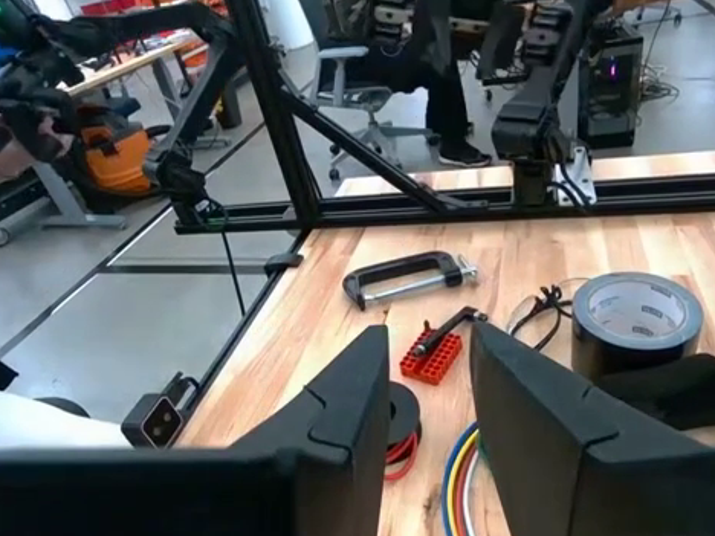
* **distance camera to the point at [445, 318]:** 23 inches.
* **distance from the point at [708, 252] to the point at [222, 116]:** 160 inches.
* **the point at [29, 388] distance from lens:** 77 inches.
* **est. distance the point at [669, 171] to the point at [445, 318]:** 18 inches.
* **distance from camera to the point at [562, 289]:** 23 inches.
